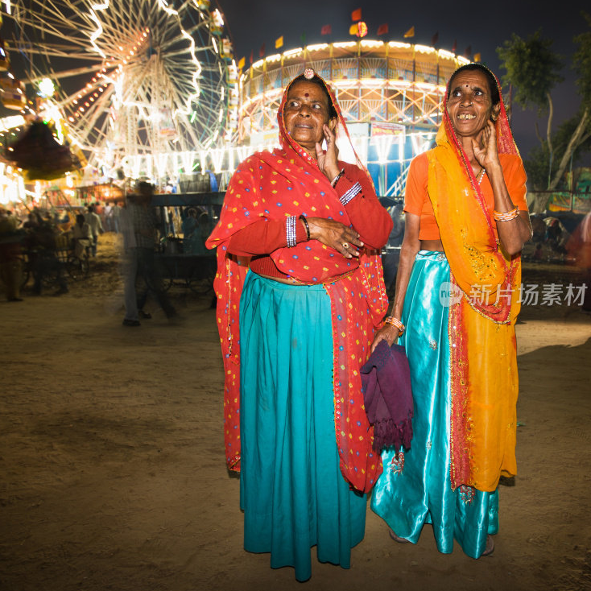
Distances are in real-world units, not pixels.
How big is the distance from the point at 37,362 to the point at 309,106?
4.34 meters

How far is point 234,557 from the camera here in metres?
1.99

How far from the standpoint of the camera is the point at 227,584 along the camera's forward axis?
1.84 meters

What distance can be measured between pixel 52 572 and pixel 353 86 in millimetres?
34194

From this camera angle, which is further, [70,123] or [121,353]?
[70,123]

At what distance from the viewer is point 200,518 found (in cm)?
227

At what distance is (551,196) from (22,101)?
2334 cm

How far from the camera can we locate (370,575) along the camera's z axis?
188 cm

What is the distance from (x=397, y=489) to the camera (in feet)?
7.03

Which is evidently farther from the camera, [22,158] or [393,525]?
[22,158]

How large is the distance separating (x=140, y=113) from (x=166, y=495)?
24625 millimetres

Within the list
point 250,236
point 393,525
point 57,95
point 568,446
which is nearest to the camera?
point 250,236

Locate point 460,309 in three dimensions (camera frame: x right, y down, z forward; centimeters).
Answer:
(67, 6, 183)

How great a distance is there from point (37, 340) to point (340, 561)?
5.17 metres

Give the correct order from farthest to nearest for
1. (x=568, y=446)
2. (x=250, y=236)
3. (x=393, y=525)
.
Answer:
(x=568, y=446)
(x=393, y=525)
(x=250, y=236)

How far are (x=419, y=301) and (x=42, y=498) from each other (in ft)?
7.30

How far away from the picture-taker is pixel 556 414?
350 cm

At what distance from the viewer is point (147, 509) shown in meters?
2.33

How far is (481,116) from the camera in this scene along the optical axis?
177 cm

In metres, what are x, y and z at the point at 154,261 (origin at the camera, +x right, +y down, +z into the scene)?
(-2.03, -0.49, 6.44)

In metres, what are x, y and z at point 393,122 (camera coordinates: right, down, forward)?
(6.60, -11.65, 30.21)

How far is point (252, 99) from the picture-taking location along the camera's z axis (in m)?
36.8

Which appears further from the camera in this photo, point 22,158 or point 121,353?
point 22,158
